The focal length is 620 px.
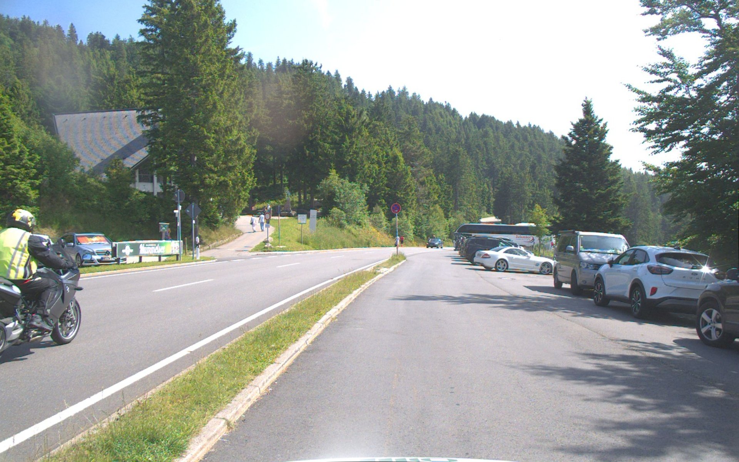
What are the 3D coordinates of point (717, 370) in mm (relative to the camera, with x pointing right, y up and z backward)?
(4026, -1609, -7321)

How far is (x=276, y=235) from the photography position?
192ft

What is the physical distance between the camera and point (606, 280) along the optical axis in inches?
608

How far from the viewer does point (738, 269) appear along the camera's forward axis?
915 centimetres

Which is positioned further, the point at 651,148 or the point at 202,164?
the point at 202,164

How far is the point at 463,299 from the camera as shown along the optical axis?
15.2m

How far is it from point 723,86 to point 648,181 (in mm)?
4162

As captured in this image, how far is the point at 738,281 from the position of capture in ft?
30.0

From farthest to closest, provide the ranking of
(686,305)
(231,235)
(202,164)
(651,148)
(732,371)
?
(231,235)
(202,164)
(651,148)
(686,305)
(732,371)

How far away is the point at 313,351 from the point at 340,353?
1.16 feet

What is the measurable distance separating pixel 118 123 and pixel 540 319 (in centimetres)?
7459

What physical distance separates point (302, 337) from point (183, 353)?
1598mm

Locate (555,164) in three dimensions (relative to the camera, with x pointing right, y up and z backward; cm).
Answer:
(1359, 452, -4699)

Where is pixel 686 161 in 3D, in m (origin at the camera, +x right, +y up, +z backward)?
(9.56, 1.93, -19.13)

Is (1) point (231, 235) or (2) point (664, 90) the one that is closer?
(2) point (664, 90)

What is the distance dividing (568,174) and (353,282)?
1312 inches

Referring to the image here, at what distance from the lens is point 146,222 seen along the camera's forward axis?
47.0 meters

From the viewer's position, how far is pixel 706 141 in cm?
1862

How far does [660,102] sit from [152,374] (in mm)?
16370

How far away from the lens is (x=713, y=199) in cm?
1602

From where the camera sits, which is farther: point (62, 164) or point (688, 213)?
point (62, 164)

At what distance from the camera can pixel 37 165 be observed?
44310 millimetres

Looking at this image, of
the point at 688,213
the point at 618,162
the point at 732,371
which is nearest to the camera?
the point at 732,371
